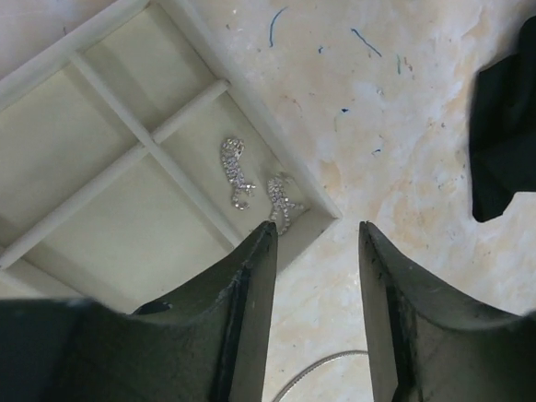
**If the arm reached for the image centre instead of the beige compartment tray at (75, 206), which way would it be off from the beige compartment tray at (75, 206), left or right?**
Right

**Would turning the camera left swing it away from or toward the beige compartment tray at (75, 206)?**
Toward

